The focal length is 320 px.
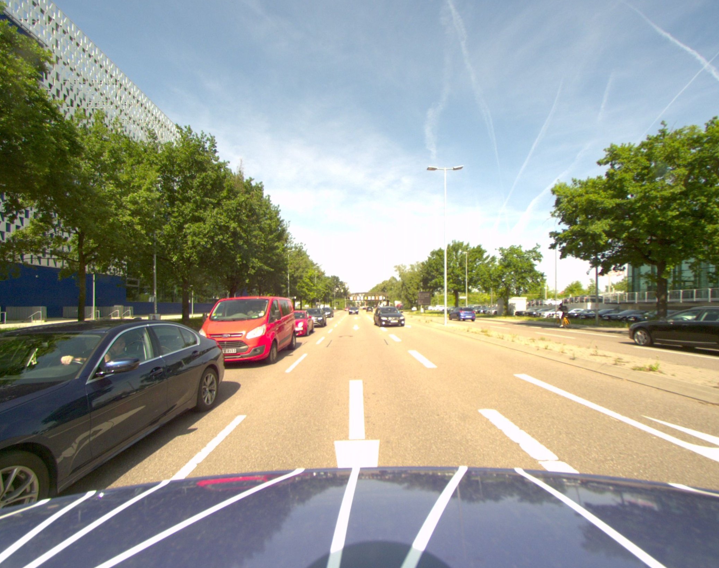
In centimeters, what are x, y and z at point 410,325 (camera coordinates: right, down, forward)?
(402, 330, 2471)

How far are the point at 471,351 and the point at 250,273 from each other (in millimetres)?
23577

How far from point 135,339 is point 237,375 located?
15.0 ft

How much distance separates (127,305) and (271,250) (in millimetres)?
19547

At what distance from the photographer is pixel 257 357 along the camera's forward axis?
7.91 metres

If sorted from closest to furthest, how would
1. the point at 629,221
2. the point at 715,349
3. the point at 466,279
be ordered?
the point at 715,349, the point at 629,221, the point at 466,279

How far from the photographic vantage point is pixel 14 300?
25709 mm

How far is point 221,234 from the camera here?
79.0 ft

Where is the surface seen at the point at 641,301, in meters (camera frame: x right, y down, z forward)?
(35.43, 2.29, 40.01)

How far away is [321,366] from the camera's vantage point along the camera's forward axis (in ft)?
28.6

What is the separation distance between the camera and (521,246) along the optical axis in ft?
126

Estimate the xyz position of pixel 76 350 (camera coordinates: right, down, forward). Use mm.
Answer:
(-2822, 668, 3090)

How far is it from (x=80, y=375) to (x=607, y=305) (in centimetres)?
6406

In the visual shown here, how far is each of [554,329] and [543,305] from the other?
47454 mm

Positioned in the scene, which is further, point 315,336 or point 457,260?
point 457,260

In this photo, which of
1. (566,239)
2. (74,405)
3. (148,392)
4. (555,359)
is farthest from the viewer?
(566,239)

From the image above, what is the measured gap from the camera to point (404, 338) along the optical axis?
15.1 meters

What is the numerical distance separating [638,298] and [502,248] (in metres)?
19.0

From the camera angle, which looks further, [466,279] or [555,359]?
[466,279]

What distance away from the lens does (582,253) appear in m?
20.1

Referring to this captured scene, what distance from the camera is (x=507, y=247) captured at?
39419 mm

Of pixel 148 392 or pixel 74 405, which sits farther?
pixel 148 392

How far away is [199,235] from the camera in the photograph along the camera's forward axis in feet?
74.6
